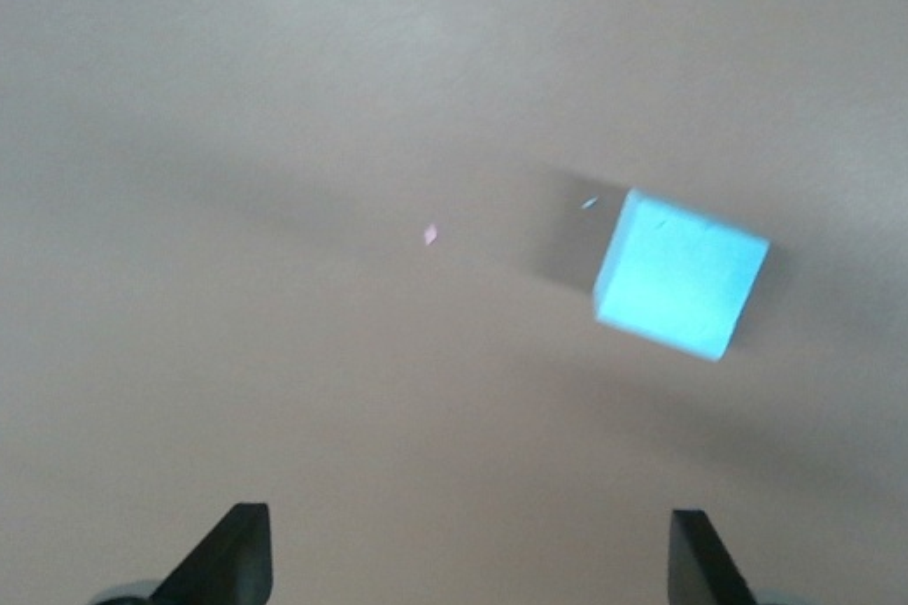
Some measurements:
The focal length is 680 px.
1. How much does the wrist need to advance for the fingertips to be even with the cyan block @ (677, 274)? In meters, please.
0.153 meters
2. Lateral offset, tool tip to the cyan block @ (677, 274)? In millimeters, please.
right 85 millimeters
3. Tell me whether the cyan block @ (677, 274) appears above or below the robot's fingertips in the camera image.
above
